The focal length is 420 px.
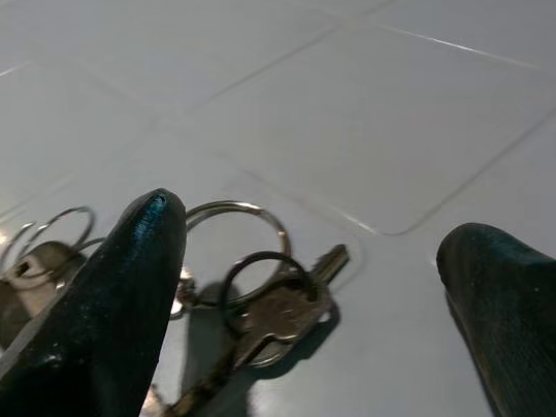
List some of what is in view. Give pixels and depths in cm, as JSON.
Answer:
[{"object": "keys", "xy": [261, 313], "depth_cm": 10.7}]

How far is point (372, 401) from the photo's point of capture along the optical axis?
9.9 centimetres

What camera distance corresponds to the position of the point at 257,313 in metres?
0.11

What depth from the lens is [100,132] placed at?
0.612 feet

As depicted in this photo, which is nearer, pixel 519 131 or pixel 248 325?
pixel 248 325

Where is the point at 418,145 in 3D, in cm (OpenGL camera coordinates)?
(5.2, 2.3, -15.4)

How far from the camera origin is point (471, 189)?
0.14m

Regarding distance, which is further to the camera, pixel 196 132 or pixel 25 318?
pixel 196 132

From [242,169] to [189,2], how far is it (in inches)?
6.23

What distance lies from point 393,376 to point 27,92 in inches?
8.87

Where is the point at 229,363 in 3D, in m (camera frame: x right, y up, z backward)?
(-0.012, -0.038, -0.101)

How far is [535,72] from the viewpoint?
173 mm

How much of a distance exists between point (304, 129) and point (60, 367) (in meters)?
0.13

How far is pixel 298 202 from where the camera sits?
0.14 metres

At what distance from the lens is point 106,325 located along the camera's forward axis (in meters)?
0.06

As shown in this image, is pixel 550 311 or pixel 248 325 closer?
pixel 550 311

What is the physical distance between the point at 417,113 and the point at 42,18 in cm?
25.1

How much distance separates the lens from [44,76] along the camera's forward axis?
0.23m
